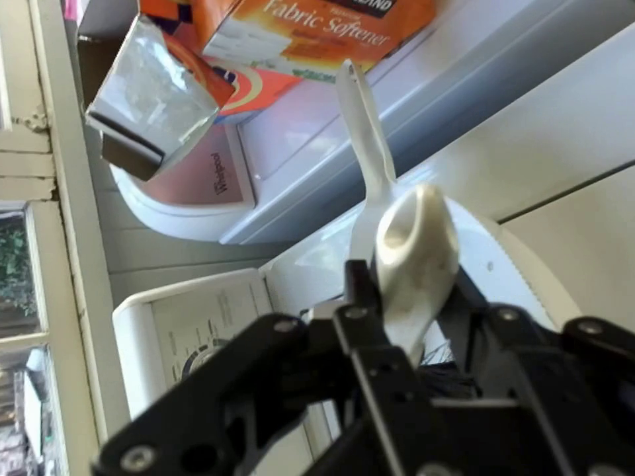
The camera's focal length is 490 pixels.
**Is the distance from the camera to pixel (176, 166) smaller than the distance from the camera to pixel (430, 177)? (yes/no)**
no

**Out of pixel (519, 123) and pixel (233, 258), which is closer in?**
pixel (519, 123)

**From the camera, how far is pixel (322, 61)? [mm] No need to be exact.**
475

